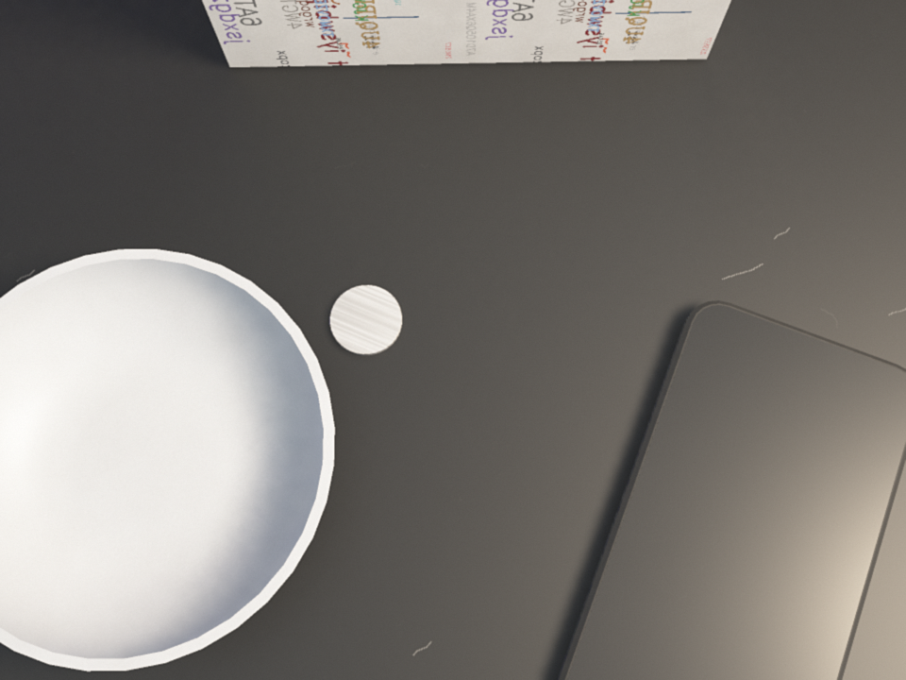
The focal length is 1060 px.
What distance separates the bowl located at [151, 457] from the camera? 32.0 centimeters from the camera.
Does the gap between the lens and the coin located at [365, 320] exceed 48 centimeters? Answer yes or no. no
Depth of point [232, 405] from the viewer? Close to 32.4 centimeters.
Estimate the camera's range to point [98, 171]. 35.0 centimeters.
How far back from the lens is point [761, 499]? 31.0 centimeters or so.
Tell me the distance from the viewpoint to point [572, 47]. The camera is 34.9 centimeters from point [572, 47].
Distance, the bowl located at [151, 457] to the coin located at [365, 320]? Roughly 7.7 centimeters.
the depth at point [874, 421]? Depth: 31.6 centimeters.
